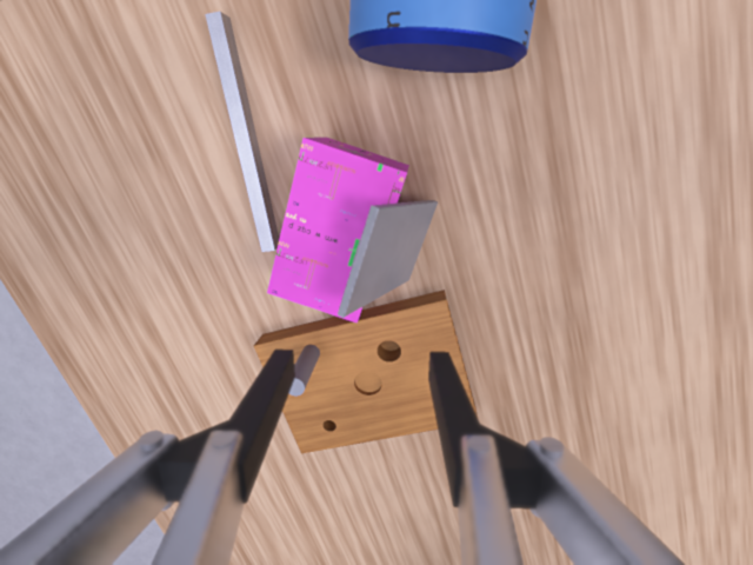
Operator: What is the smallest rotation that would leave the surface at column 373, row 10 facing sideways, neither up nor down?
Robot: 49 deg
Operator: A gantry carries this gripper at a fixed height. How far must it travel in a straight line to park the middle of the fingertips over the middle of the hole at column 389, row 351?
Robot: 7cm
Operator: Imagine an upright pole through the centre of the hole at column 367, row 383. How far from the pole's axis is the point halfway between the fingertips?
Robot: 10cm
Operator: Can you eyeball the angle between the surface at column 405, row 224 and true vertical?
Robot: 21 deg
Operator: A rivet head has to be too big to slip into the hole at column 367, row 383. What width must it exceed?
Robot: 2cm
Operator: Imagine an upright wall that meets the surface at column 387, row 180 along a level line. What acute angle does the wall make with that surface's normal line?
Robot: 0 deg
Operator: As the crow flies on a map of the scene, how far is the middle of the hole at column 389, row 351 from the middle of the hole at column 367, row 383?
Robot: 3cm
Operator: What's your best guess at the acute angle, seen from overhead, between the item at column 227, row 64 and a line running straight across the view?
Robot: 82 deg
